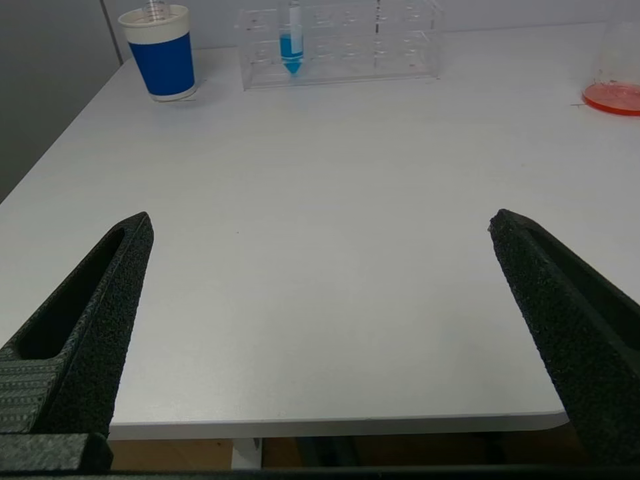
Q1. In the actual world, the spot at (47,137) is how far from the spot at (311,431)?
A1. I get 86 centimeters.

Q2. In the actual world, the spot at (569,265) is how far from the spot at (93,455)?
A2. I get 10 centimeters.

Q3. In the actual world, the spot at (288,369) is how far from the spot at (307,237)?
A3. I get 11 centimeters.

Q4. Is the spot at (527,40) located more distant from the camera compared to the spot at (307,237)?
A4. Yes

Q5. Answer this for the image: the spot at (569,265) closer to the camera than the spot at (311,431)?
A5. Yes

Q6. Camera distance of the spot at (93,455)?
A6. The depth is 6 centimeters.

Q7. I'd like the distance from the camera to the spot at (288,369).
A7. The depth is 24 centimeters.

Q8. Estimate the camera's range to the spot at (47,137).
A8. I'd say 82 centimeters.

